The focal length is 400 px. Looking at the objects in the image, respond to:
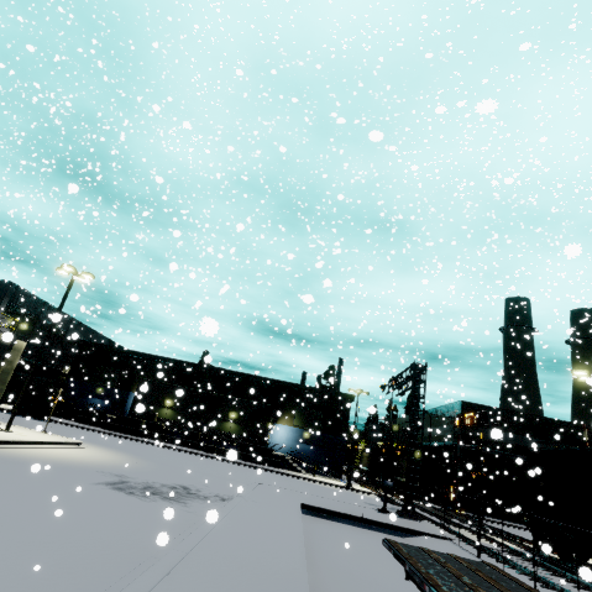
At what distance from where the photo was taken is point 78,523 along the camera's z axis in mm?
9558

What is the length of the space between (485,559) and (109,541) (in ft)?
48.4

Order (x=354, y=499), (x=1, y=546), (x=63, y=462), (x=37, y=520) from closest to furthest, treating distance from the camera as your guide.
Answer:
(x=1, y=546)
(x=37, y=520)
(x=63, y=462)
(x=354, y=499)

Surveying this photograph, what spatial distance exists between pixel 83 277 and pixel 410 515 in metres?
25.1

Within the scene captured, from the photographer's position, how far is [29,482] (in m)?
12.5

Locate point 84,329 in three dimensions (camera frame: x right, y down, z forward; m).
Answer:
(-38.64, 6.03, 70.56)

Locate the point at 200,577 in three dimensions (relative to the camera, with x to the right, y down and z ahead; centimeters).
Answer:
(-171, 497, 718)

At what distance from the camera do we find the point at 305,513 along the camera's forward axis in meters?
20.6

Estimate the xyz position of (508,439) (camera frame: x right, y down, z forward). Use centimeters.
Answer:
(2284, 1545, 4479)

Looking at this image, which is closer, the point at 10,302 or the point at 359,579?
the point at 359,579

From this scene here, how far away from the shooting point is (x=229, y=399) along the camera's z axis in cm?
4841

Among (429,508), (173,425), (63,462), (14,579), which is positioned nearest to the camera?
(14,579)

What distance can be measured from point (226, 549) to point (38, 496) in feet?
19.7

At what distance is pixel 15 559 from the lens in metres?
6.79

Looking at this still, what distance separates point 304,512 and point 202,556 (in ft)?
45.7

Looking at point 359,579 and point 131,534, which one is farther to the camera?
point 359,579

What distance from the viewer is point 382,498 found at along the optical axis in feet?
80.4

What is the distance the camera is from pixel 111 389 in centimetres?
5676

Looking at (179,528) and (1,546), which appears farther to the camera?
(179,528)

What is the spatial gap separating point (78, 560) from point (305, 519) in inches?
525

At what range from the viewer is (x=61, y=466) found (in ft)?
54.5

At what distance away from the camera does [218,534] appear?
1041cm

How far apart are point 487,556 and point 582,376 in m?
13.6
